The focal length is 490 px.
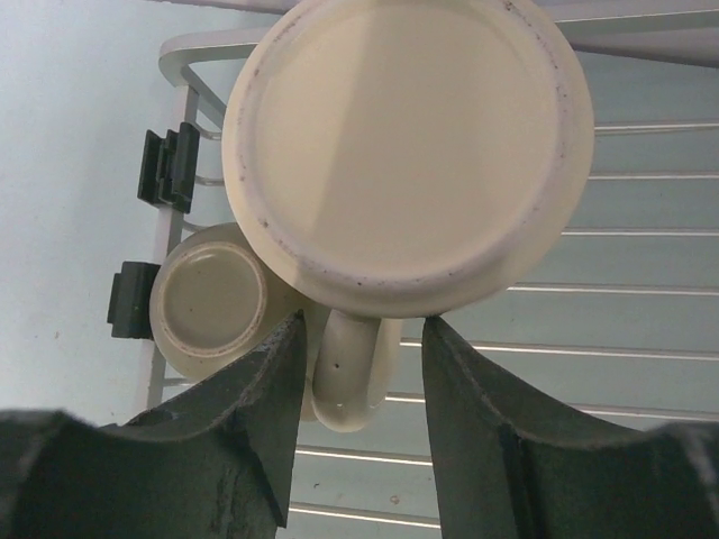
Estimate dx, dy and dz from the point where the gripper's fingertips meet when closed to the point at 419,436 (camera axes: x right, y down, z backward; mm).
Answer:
(28, 65, -88)

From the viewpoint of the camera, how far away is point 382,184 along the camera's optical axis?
12.8 cm

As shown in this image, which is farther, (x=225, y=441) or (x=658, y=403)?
(x=658, y=403)

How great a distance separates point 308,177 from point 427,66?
1.72 inches

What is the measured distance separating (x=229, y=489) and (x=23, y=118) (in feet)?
1.158

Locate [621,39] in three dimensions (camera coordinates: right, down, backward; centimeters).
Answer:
(13.4, -11.7, -24.3)

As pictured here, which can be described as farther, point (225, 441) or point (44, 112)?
point (44, 112)

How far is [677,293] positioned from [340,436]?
17.7 cm

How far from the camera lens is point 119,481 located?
0.043 m

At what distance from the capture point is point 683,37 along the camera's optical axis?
9.15 inches

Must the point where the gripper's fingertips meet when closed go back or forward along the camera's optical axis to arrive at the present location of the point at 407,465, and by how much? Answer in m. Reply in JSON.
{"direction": "forward", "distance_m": 0.087}

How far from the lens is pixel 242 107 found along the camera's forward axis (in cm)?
13.8

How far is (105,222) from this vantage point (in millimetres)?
294

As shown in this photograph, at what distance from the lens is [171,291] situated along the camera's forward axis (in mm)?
170

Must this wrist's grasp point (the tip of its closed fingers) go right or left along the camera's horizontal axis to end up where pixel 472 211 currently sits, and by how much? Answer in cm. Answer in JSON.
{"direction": "right", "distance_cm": 2.8}

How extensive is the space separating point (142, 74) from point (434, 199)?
0.263 m

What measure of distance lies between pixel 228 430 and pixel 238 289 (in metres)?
0.100

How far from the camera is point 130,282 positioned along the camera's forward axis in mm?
186

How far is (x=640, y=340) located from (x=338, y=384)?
0.164 metres

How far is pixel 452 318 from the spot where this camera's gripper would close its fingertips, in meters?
0.105

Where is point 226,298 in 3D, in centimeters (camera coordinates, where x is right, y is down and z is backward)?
(-4.5, 1.0, -16.5)

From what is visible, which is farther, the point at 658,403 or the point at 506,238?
the point at 658,403

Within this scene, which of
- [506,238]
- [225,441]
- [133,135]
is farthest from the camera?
[133,135]

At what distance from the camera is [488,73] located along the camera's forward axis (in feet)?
0.413

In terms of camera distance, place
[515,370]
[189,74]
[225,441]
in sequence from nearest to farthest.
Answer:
[225,441], [189,74], [515,370]

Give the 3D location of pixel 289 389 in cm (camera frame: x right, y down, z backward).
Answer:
(-1.6, 2.8, -11.2)

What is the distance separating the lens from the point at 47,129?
1.035 ft
